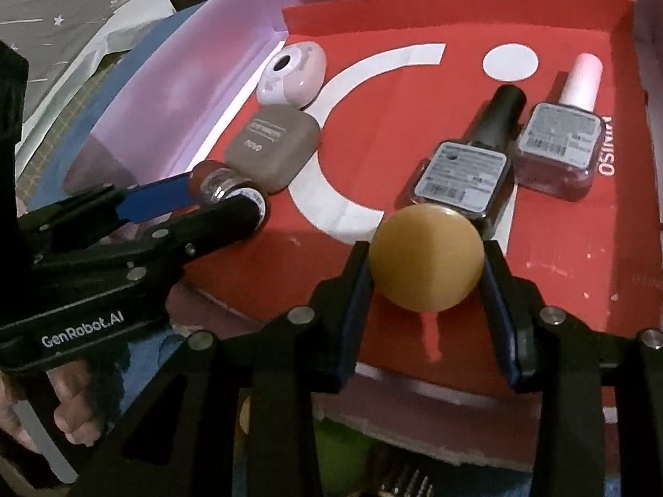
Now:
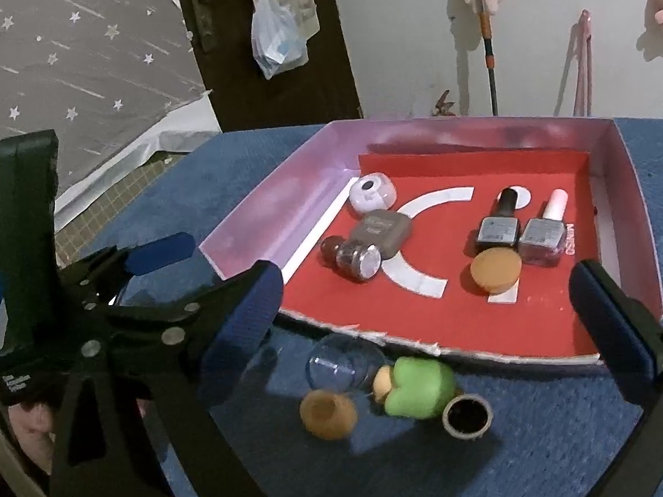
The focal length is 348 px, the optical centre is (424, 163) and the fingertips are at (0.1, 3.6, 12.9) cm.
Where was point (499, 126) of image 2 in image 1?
out of view
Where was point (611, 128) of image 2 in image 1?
out of view
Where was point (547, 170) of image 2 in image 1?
[566, 22]
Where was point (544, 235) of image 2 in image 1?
[564, 139]
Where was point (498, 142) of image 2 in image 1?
out of view
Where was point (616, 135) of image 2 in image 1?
out of view
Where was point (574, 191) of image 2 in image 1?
[610, 59]
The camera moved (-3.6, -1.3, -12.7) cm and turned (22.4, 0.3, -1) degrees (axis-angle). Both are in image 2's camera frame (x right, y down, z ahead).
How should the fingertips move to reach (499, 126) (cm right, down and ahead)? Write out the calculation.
Match in image 1: out of view, so can't triangulate
Estimated depth ≈ 34.0 cm
Right of the camera = (x - centre x) × depth / focal length = (499 - 424) × 34.0 / 348 = 7.3 cm
Down from the camera = (y - centre y) × depth / focal length = (126 - 163) × 34.0 / 348 = -3.6 cm
From the fingertips = (right, down, depth) - fingertips = (7.3, -3.6, 34.0) - (0.1, 3.6, 12.9) = (7.2, -7.2, 21.1) cm
Is that point where the fingertips would close? no
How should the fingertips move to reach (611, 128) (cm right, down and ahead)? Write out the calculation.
Match in image 1: out of view, so can't triangulate
Estimated depth ≈ 29.5 cm
Right of the camera ≈ 17.6 cm
Down from the camera ≈ -3.3 cm
From the fingertips = (right, down, depth) - fingertips = (17.6, -3.3, 29.5) - (0.1, 3.6, 12.9) = (17.5, -6.9, 16.6) cm
Is that point where the fingertips would close? no
